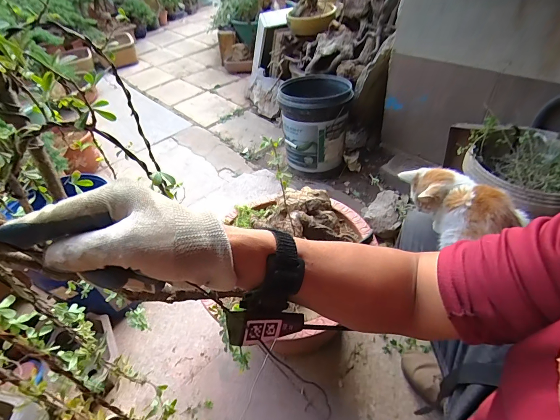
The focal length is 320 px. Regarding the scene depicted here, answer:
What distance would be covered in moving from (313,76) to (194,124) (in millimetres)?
880

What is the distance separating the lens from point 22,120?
10.23 inches

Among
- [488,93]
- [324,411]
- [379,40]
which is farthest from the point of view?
[379,40]

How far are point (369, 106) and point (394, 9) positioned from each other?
0.381m

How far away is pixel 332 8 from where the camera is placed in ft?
5.773

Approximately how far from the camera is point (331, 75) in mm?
1380

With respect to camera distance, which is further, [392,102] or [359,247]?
[392,102]

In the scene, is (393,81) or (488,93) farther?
(393,81)

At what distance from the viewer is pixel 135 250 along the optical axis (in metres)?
0.214

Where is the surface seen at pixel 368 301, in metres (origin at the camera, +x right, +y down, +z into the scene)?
(0.086, 0.089, 0.311)

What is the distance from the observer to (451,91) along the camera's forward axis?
1116 mm

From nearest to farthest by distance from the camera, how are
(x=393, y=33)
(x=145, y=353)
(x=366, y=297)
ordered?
1. (x=366, y=297)
2. (x=145, y=353)
3. (x=393, y=33)

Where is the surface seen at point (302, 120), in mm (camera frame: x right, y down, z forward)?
(91, -360, 1278)

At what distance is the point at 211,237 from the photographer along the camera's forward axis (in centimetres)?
24.0

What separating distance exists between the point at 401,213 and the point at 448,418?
2.096ft

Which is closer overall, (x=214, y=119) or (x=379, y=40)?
(x=379, y=40)

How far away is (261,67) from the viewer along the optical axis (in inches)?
85.83

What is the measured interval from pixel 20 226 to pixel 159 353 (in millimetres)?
794

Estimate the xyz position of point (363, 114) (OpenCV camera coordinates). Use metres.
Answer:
(0.397, -0.455, 1.512)

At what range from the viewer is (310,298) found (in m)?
0.296

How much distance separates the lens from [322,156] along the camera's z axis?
1.351 metres

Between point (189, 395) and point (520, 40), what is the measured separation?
130.7cm

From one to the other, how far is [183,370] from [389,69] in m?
1.292
